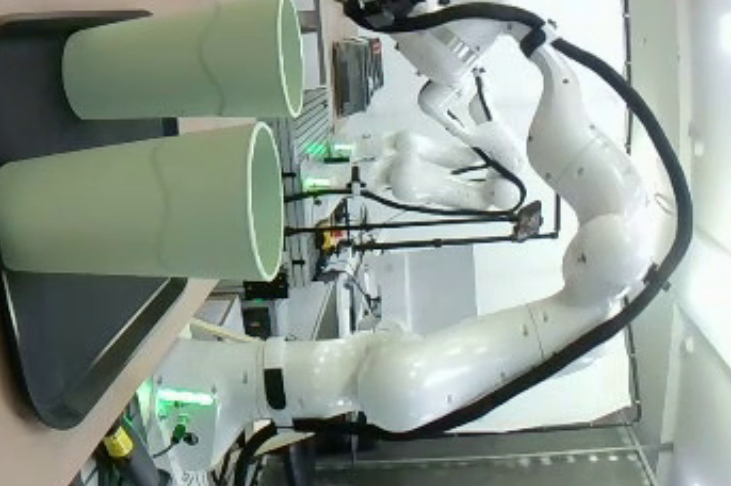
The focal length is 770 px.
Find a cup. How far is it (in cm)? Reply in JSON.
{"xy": [188, 203], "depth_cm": 37.8}
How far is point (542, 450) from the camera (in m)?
4.832
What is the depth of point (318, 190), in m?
2.648
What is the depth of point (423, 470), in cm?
488.0
